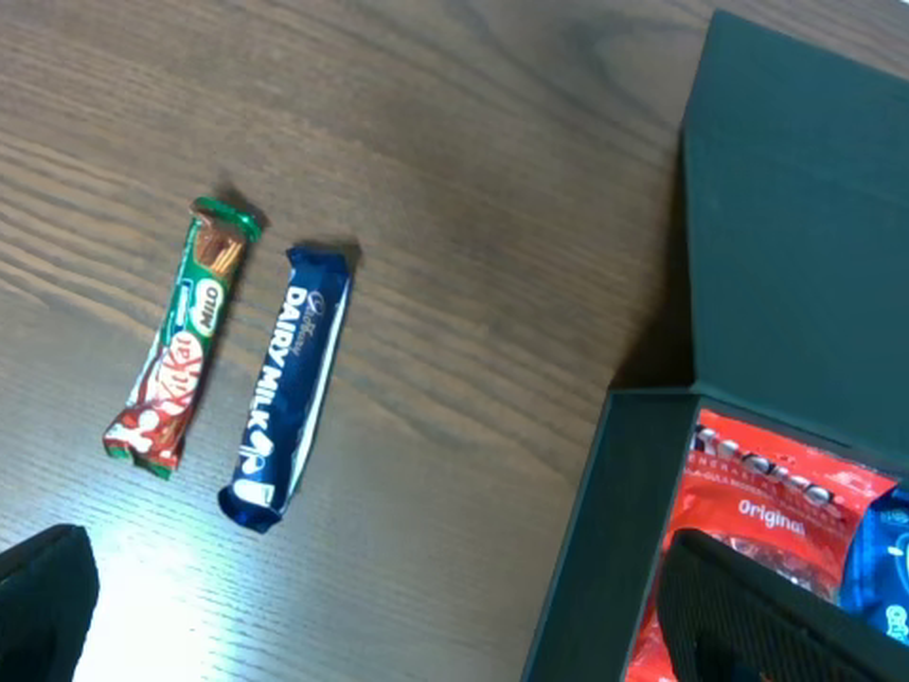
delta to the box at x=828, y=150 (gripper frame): Right 27.2 cm, up 1.5 cm, forward 30.6 cm
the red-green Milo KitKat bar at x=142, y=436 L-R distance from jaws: Left 11.1 cm
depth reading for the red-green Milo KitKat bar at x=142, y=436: 29.9 cm
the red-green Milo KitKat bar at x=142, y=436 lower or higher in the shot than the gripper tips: Higher
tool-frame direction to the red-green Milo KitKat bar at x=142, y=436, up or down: Down
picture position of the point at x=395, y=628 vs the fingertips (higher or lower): Lower
